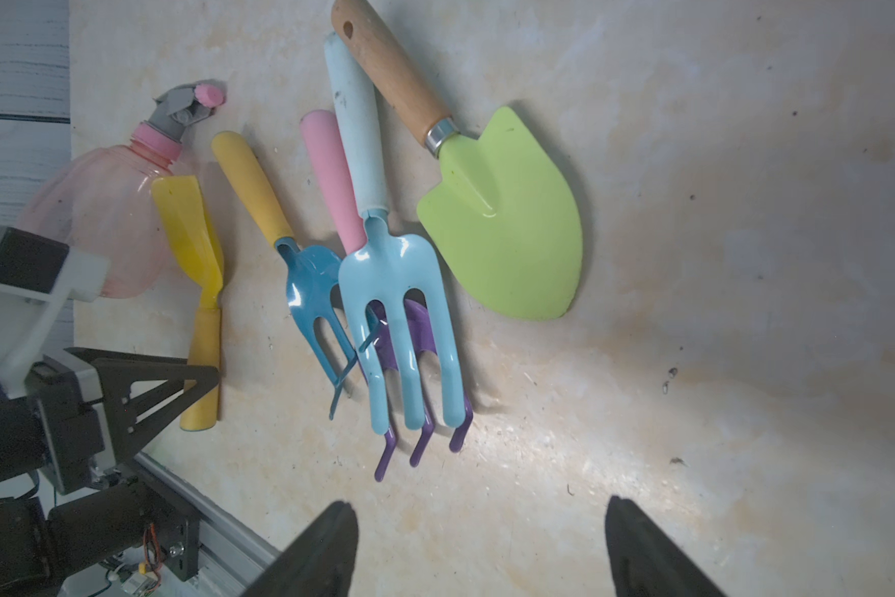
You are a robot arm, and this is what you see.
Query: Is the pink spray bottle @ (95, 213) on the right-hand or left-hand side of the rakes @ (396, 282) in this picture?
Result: Left.
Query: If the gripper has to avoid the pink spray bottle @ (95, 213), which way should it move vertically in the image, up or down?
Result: Down.
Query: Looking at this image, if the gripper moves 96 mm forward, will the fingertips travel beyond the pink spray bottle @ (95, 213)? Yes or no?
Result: No.
